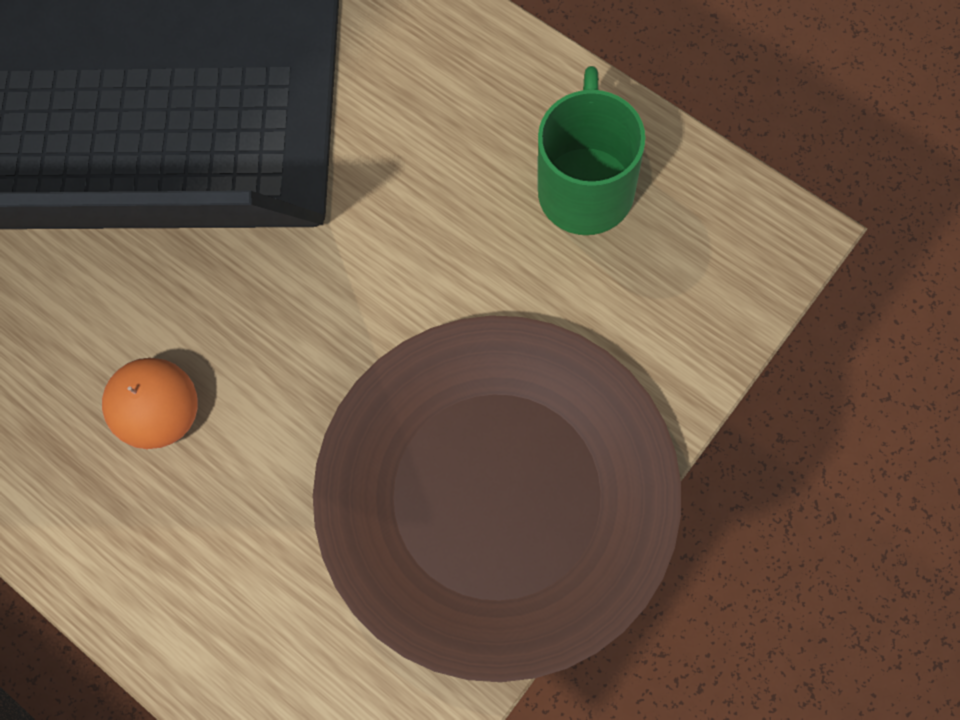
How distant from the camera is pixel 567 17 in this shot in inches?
64.96

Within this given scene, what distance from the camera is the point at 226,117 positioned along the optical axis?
2.701 ft

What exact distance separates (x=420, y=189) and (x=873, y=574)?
898mm

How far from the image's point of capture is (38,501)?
75.5 centimetres

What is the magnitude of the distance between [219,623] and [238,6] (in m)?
0.483

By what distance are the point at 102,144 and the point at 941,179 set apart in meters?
1.205

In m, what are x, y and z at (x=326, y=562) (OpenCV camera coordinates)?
(-0.103, 0.135, 0.708)

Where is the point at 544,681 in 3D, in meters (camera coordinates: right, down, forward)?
(0.083, 0.414, 1.364)

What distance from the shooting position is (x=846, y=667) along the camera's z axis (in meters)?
1.350

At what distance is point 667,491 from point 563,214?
0.213 metres

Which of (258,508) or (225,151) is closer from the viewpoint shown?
(258,508)

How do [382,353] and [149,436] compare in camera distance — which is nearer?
[149,436]

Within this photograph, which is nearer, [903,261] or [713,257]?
[713,257]

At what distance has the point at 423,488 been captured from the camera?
29.10 inches

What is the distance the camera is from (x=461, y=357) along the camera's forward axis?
755mm

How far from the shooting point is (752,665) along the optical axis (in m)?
1.356

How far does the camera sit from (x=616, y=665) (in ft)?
4.478

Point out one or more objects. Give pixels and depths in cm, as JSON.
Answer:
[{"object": "plate", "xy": [497, 498], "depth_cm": 73.5}]
